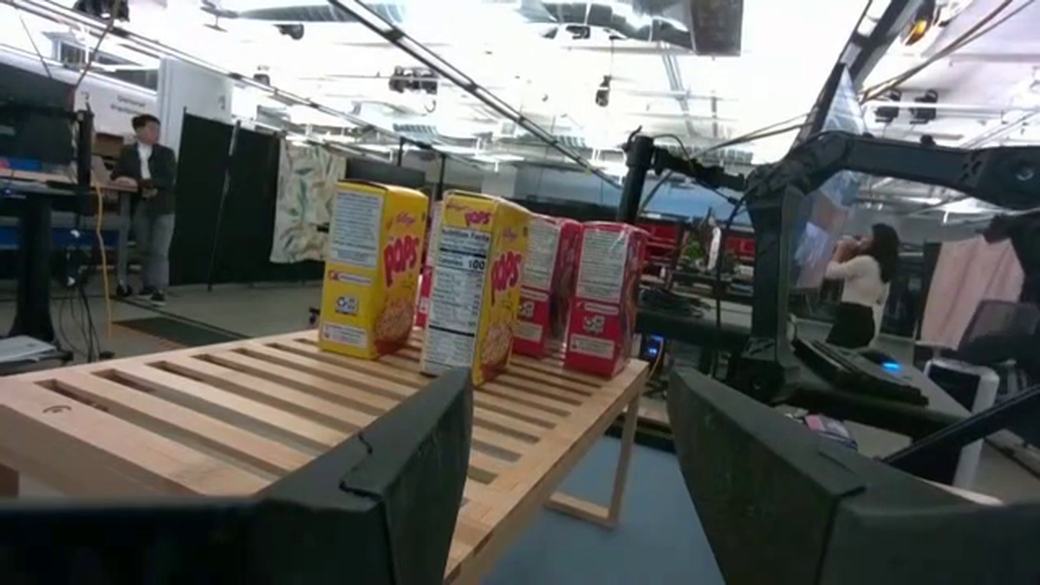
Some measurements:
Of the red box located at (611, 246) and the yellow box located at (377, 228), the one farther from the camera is the red box.
